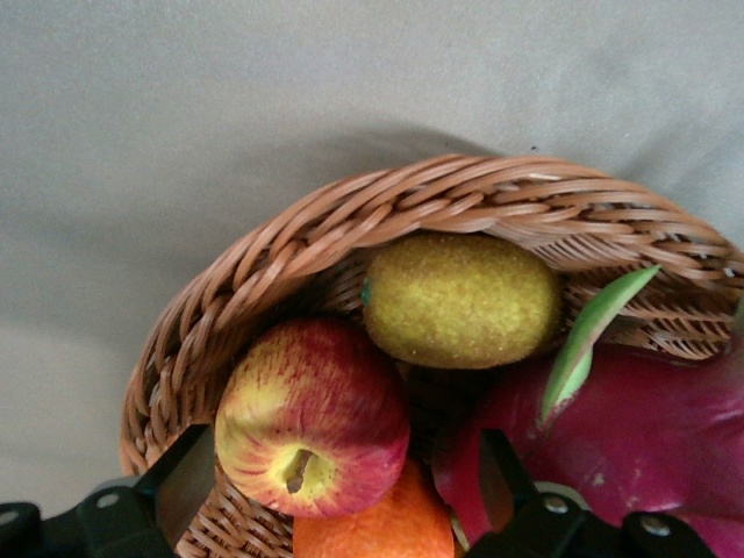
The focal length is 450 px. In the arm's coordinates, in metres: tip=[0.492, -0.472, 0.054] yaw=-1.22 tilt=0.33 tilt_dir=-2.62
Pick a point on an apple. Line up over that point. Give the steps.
Apple: pixel (310, 416)
Where the gripper would land: (347, 454)
Error right in the image ≈ -0.010 m
Error up in the image ≈ 0.027 m
Image right, in the arm's axes = (cos(yaw), sin(yaw)) = (cos(-1.22), sin(-1.22)) = (0.344, -0.939)
Image up, in the arm's axes = (-sin(yaw), cos(yaw)) = (0.939, 0.344)
Move = error right * image right + error up * image up = -0.010 * (0.344, -0.939) + 0.027 * (0.939, 0.344) = (0.022, 0.019) m
Goal = tip + move = (0.492, -0.472) + (0.022, 0.019) = (0.514, -0.453) m
Length of the move = sqrt(0.022^2 + 0.019^2) = 0.029 m
Lined up already (within 0.02 m)? 0.029 >= 0.02, so no
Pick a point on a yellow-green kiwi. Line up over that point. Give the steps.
Yellow-green kiwi: pixel (460, 300)
Where the gripper would land: (347, 454)
Error right in the image ≈ 0.037 m
Error up in the image ≈ 0.063 m
Image right, in the arm's axes = (cos(yaw), sin(yaw)) = (cos(-1.22), sin(-1.22)) = (0.344, -0.939)
Image up, in the arm's axes = (-sin(yaw), cos(yaw)) = (0.939, 0.344)
Move = error right * image right + error up * image up = 0.037 * (0.344, -0.939) + 0.063 * (0.939, 0.344) = (0.072, -0.013) m
Goal = tip + move = (0.492, -0.472) + (0.072, -0.013) = (0.564, -0.485) m
Length of the move = sqrt(0.072^2 + (-0.013)^2) = 0.073 m
Lined up already (within 0.02 m)? 0.073 >= 0.02, so no
